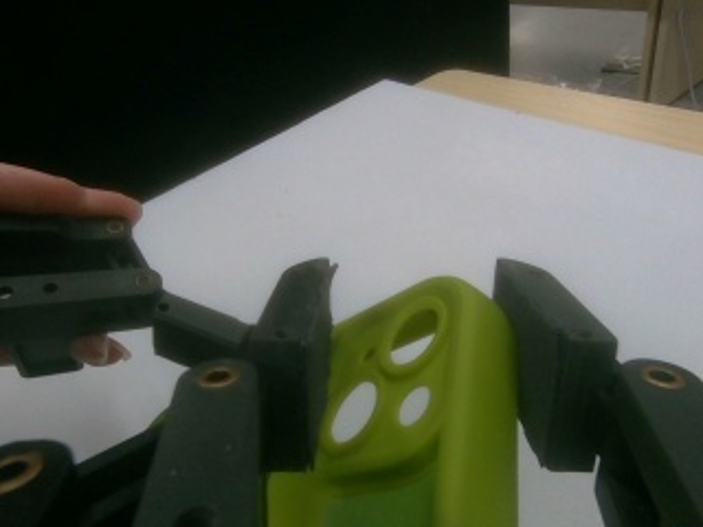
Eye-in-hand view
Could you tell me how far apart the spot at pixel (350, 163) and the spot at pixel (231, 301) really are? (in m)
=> Close to 0.175 m.
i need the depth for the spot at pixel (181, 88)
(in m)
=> Somewhere near 0.864 m.
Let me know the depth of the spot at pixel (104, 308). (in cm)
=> The spot at pixel (104, 308) sits about 13.4 cm away.
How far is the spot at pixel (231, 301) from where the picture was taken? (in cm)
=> That's 32.1 cm.
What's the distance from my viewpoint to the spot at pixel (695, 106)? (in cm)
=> It's about 151.0 cm away.
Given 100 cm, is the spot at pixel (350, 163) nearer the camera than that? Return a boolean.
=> True
